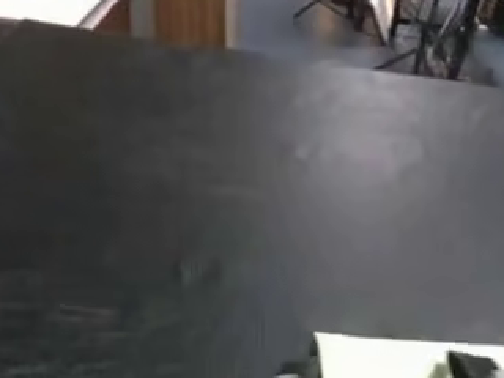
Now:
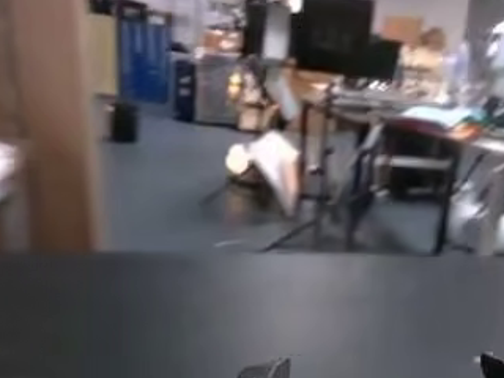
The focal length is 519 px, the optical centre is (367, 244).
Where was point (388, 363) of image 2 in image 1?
out of view
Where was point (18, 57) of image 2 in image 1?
out of view
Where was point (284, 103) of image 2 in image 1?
out of view
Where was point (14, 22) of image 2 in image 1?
out of view
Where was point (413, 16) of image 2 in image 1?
out of view
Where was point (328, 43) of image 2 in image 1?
out of view
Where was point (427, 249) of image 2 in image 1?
out of view
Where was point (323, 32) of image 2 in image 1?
out of view
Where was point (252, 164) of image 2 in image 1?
out of view
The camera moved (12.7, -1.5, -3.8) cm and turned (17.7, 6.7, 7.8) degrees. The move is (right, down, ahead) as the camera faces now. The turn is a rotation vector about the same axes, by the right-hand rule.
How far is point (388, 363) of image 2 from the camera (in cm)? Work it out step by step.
In image 1: out of view, so can't triangulate
Depth by eye: about 42.7 cm
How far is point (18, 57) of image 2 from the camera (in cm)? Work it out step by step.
In image 1: out of view, so can't triangulate
Depth by eye: about 111.4 cm
